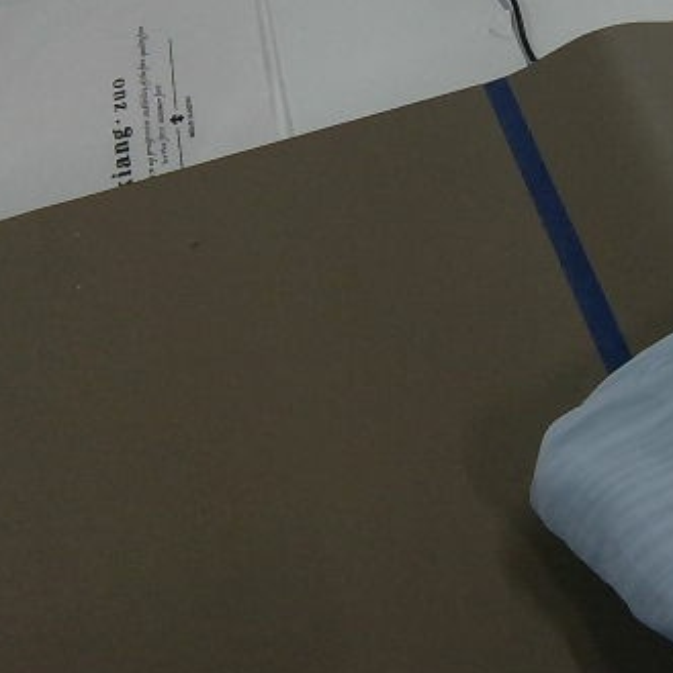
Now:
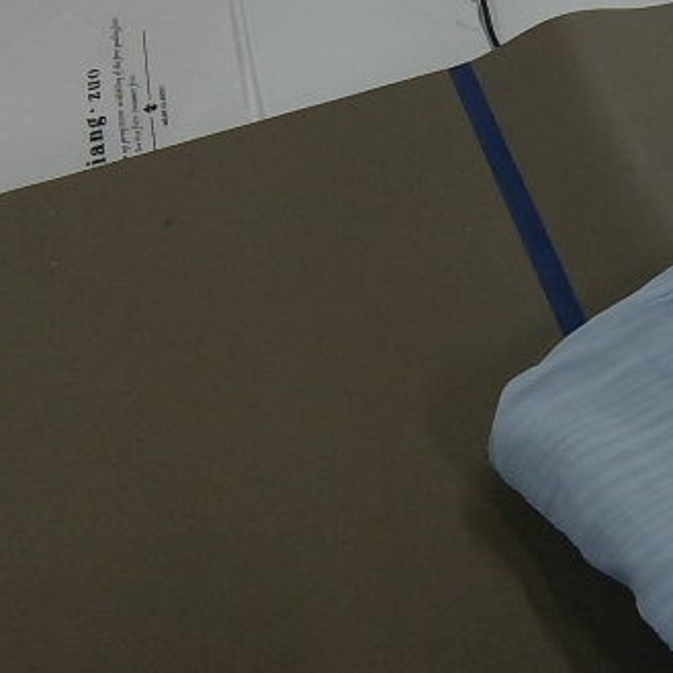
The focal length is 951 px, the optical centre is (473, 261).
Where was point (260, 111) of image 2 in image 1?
[289, 126]
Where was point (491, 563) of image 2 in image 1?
[533, 615]
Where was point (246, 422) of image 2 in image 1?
[275, 460]
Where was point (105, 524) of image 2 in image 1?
[129, 567]
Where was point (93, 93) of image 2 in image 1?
[118, 103]
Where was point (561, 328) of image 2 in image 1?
[605, 362]
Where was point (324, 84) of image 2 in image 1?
[353, 95]
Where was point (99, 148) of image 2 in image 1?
[125, 160]
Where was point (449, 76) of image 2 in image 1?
[484, 92]
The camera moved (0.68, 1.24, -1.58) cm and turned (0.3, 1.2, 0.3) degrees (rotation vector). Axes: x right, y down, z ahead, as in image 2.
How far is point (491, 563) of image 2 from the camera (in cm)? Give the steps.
Match in image 1: (533, 615)
Lens distortion: small
With the camera's turn undone = (533, 615) rotated by (-0.3, -1.2, -0.3) degrees = (515, 620)
Disparity in y = 620 − 563 = 57 px
Pixels from centre = 620 − 261 = 359 px
Depth = (focal length × move down − pixels from centre × move ahead) / disparity = (951 × 1.24 − 359 × (-1.58)) / 57 = (1179.24 − (-567.22)) / 57 = 1746.46 / 57 = 30.6 cm
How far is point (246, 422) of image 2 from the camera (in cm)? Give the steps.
Match in image 1: (275, 460)
Lens distortion: small
With the camera's turn undone = (275, 460) rotated by (-0.3, -1.2, -0.3) degrees = (255, 467)
Disparity in y = 467 − 422 = 45 px
Pixels from centre = 467 − 261 = 206 px
Depth = (focal length × move down − pixels from centre × move ahead) / disparity = (951 × 1.24 − 206 × (-1.58)) / 45 = (1179.24 − (-325.48)) / 45 = 1504.72 / 45 = 33.4 cm
